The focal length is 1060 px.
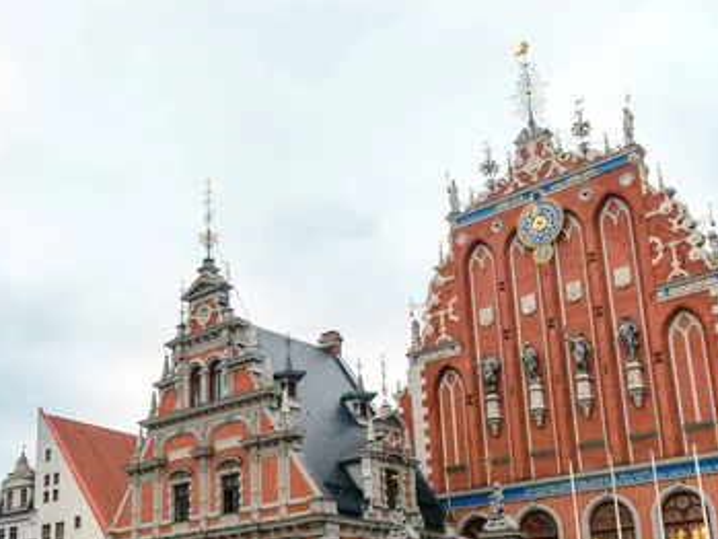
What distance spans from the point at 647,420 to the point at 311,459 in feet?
33.7

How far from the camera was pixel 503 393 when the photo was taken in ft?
114

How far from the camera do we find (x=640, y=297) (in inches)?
1281

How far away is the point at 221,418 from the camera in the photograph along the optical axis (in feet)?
117

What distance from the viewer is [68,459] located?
150 feet

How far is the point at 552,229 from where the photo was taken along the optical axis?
115 feet

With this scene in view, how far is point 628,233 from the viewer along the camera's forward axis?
3343 cm

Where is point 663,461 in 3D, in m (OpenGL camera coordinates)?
(8.54, -5.43, -30.54)

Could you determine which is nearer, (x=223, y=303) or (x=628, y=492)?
(x=628, y=492)

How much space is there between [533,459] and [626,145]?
10264 mm

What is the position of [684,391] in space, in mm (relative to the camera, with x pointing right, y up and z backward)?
(9214, -3498, -30976)

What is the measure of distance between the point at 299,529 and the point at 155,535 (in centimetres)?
683

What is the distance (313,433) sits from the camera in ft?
116

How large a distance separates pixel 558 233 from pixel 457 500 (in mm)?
9242

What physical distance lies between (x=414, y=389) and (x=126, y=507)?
1147 cm

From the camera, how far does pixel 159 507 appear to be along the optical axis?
36565 millimetres

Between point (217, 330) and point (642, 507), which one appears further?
point (217, 330)

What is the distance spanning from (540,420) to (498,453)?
71.8 inches

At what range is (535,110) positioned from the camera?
37571 millimetres

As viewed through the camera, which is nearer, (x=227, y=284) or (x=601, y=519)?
(x=601, y=519)

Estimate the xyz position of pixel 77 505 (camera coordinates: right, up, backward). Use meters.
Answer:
(-12.22, -10.24, -44.88)
